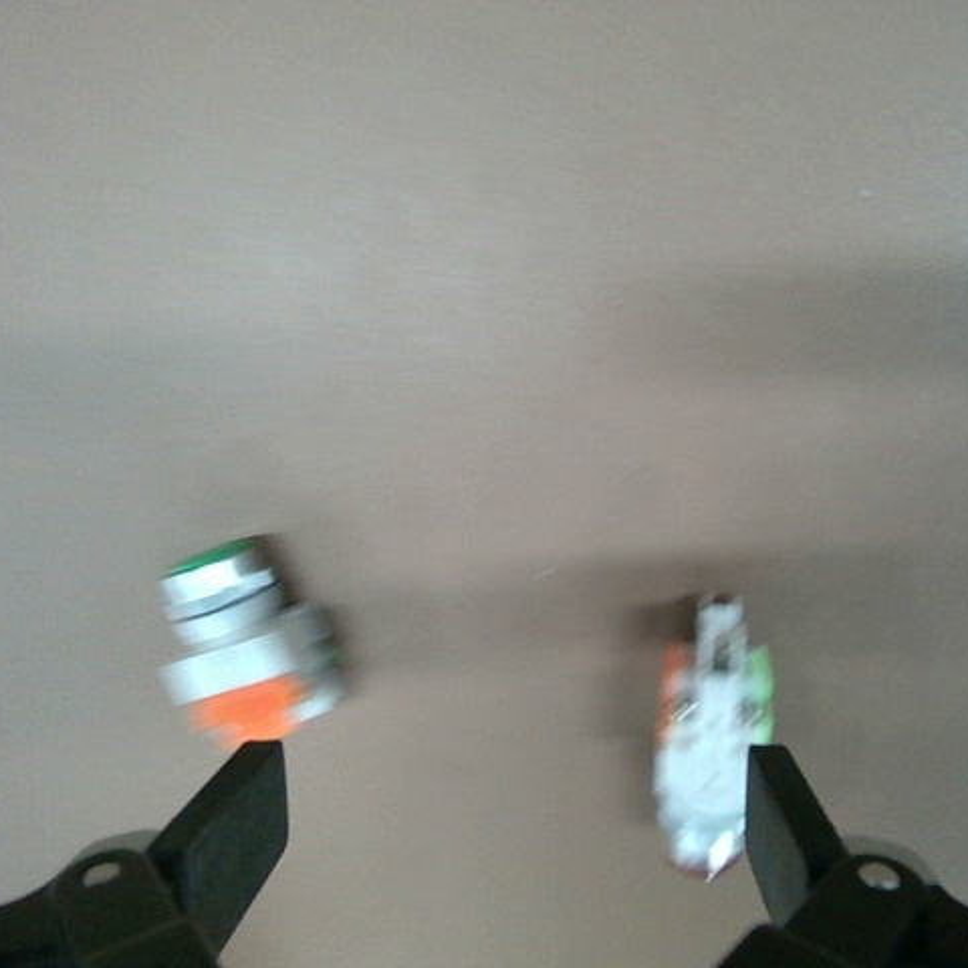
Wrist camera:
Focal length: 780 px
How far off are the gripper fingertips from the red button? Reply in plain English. Something like 4.8 inches.
